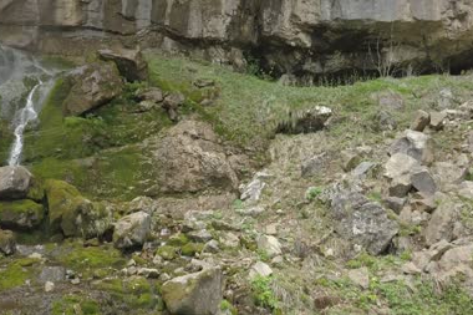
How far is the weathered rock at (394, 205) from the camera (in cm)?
789.1
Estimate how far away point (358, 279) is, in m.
6.547
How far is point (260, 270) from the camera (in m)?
6.402
